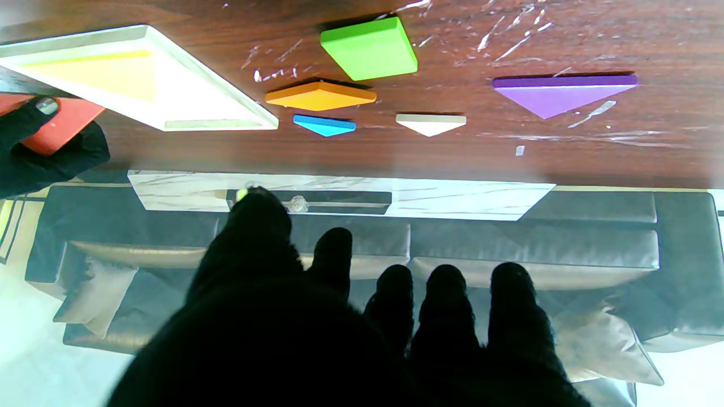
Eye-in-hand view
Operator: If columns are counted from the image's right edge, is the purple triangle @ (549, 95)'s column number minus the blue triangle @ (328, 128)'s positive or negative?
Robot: negative
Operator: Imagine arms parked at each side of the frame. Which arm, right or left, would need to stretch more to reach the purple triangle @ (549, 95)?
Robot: left
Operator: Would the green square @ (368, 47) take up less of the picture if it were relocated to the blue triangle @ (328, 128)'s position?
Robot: yes
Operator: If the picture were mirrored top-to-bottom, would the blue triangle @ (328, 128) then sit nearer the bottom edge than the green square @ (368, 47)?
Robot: no
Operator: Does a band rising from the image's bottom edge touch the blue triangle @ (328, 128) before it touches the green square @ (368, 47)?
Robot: yes
